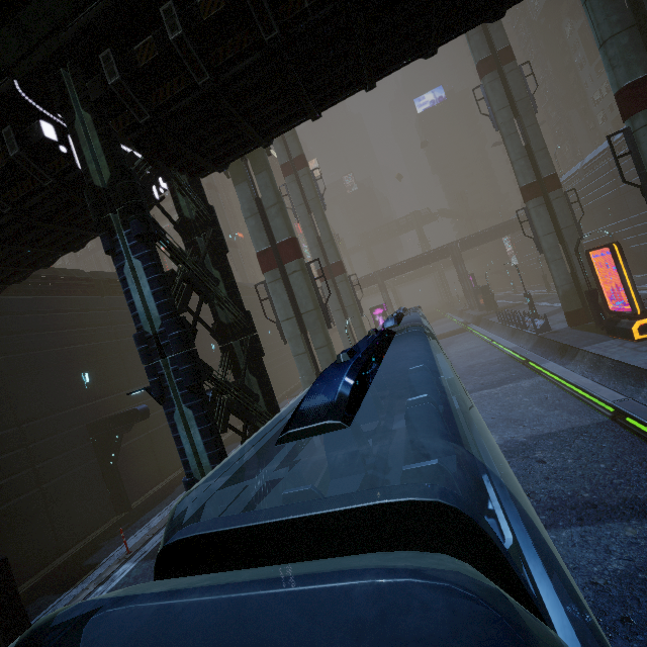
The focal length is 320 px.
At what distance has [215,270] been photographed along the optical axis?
866 centimetres

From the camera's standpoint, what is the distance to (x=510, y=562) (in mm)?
1445

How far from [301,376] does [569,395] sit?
12.5m

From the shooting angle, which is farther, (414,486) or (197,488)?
(197,488)

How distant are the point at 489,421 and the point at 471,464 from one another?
8.65 metres

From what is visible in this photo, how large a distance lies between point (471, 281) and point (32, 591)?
2220 inches

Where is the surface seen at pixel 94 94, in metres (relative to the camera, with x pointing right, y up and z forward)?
(-4.04, 4.04, 5.70)

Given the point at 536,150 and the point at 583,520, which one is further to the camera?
the point at 536,150

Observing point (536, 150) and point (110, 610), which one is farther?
point (536, 150)

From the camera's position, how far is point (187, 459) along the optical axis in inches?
246

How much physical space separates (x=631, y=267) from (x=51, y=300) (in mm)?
50583

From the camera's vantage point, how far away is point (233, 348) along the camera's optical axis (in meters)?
8.72

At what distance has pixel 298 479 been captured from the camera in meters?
8.55

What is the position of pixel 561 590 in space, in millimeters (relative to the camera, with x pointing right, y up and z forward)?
(4876, -5476, 6625)

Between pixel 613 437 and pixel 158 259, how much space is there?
1466 cm

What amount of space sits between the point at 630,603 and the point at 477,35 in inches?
1168

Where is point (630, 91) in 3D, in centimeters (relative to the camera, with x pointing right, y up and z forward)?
(1088, 823, 1147)

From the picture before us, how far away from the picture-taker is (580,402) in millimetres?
13914

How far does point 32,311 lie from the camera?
16125 mm

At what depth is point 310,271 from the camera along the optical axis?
619 inches

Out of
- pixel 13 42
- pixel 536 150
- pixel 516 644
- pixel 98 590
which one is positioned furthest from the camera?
pixel 536 150

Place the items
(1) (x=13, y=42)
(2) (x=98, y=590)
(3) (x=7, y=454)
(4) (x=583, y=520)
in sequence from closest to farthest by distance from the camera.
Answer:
(1) (x=13, y=42)
(4) (x=583, y=520)
(2) (x=98, y=590)
(3) (x=7, y=454)

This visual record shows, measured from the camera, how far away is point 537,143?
21438mm
